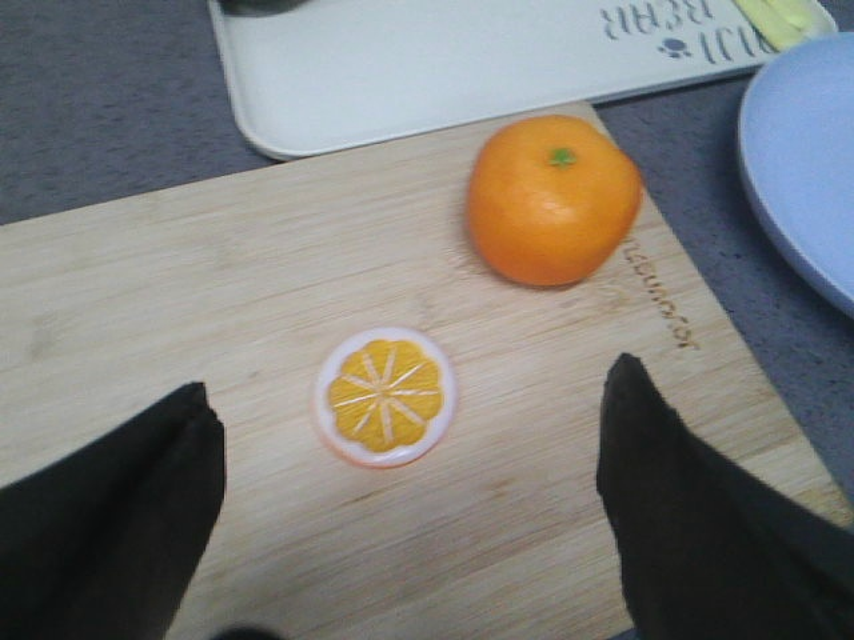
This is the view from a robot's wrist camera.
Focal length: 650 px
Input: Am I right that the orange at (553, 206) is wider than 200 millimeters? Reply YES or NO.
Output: NO.
